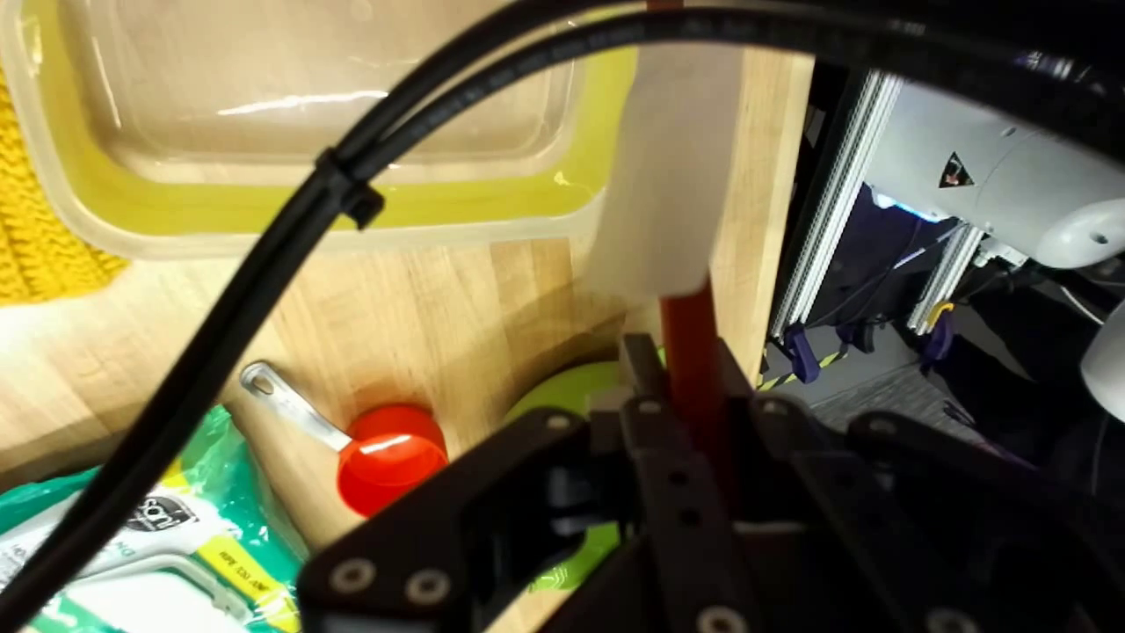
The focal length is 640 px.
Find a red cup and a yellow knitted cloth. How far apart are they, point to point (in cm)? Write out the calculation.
Red cup: at (392, 455), depth ~ 44.3 cm
Yellow knitted cloth: at (53, 266), depth ~ 28.6 cm
Difference across the image ~ 16.0 cm
Depth difference = 44.3 - 28.6 = 15.7 cm
Total distance = sqrt(difference across the image**2 + depth difference**2) = sqrt(16.0**2 + 15.7**2) = 22.4 cm
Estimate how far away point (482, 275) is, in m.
0.405
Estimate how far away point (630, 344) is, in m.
0.166
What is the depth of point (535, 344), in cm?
45.8
